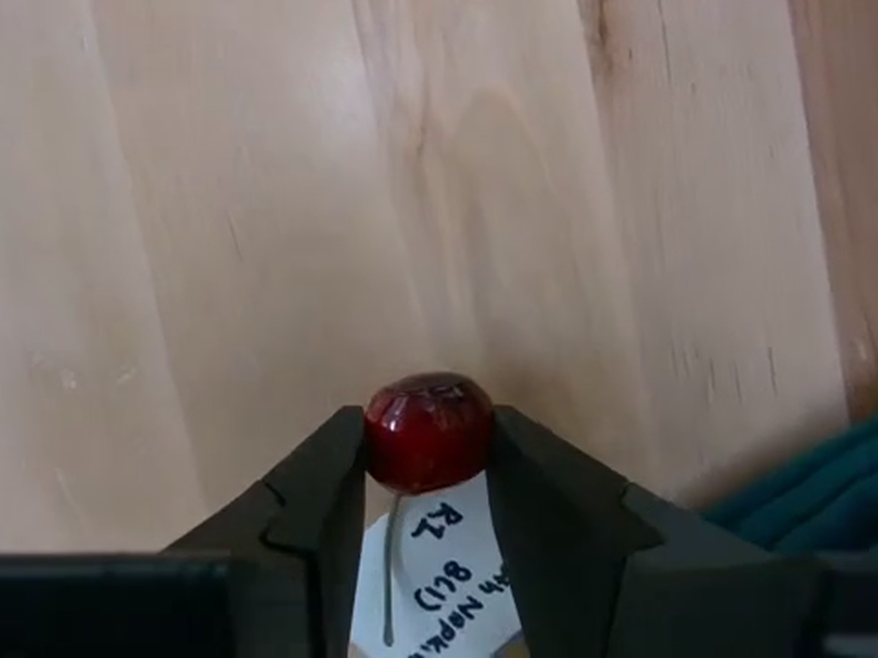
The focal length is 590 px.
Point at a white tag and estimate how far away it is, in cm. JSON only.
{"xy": [456, 618], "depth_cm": 11.6}
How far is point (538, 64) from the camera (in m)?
0.115
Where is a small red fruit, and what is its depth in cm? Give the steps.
Pixel: (432, 412)
Opposite edges: (426, 375), (434, 488)
Apparent size = √((434 - 426)² + (488 - 375)²) = 113 px
Actual size ≈ 1.9 cm
Distance = focal length · actual size / apparent size = 590 · 1.9 / 113 = 9.9 cm
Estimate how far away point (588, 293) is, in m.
0.118
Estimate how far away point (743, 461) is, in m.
0.123
